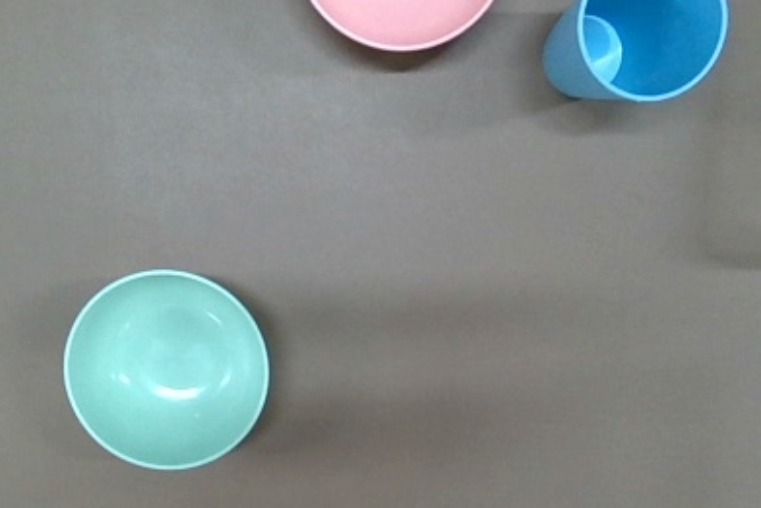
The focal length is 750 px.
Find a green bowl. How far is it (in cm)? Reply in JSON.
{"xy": [163, 355], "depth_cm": 53.9}
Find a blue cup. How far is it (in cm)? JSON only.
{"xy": [641, 35], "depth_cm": 48.1}
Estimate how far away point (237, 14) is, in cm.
50.6
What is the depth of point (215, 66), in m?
0.51
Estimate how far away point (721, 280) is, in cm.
53.5
